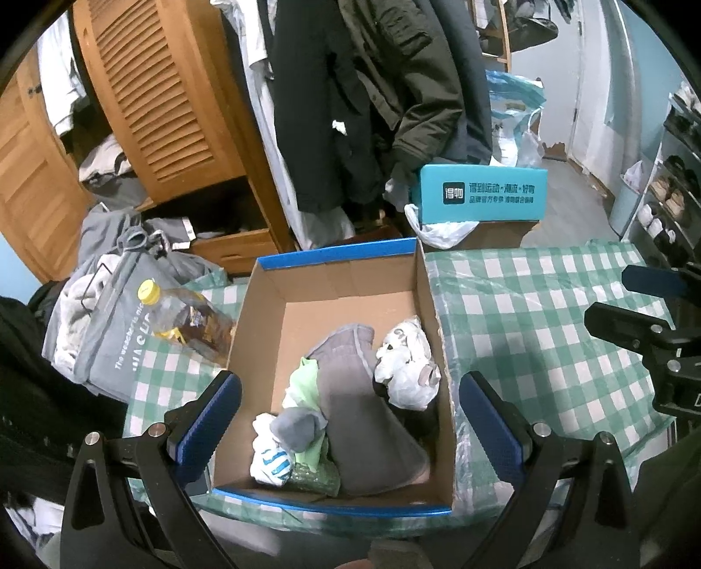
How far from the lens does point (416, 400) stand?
243 millimetres

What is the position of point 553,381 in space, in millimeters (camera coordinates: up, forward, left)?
(-126, 292, -297)

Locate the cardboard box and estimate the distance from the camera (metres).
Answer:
(337, 280), 0.392 metres

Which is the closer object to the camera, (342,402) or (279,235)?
(342,402)

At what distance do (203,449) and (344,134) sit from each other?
0.613 m

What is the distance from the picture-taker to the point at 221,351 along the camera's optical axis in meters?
0.360

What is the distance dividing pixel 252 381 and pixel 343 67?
23.65 inches

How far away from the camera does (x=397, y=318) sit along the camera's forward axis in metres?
0.389

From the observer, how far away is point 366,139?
517 millimetres

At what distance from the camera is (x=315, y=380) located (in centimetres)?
30.7

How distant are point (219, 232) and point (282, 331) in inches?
29.13

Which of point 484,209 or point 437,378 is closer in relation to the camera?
point 437,378

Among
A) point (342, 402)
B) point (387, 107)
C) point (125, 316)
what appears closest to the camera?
point (342, 402)

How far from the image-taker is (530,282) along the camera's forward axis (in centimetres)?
38.8

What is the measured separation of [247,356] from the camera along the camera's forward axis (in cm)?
30.8

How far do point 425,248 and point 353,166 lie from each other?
264 mm

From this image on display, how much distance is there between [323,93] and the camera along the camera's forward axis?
0.442 meters

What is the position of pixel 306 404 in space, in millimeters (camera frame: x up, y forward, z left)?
(-125, 288, 49)
